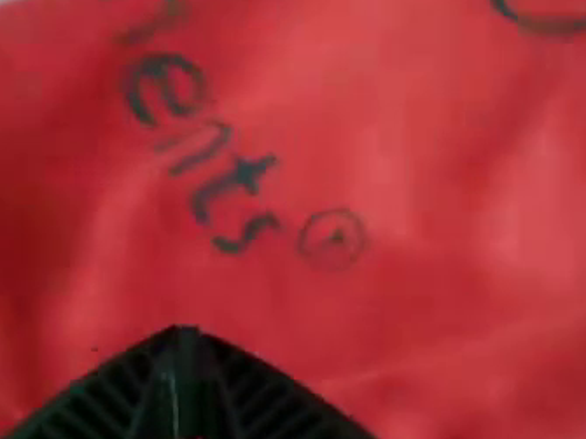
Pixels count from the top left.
- What's the distance from my viewpoint to the red shirt near x=413, y=135?
- 156 mm
- So how far away from us is the spot at x=543, y=228 in this picture?
- 166 mm
- If I'm looking through this camera, how far away is the spot at x=167, y=48?
- 142 mm
